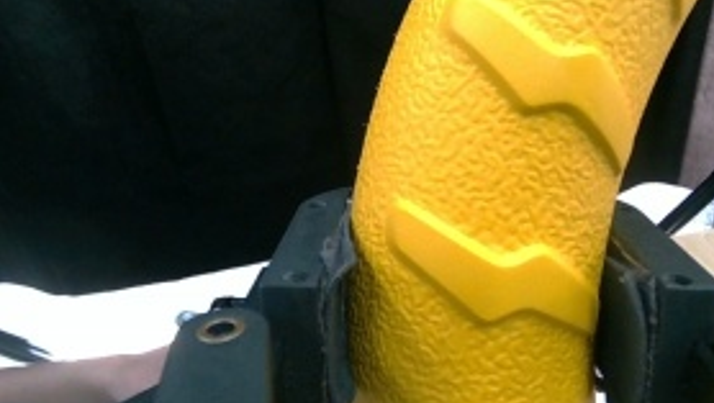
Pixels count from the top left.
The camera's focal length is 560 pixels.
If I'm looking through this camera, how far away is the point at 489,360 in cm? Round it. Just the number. 8
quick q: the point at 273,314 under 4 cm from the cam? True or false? False.
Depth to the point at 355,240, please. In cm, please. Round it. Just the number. 9
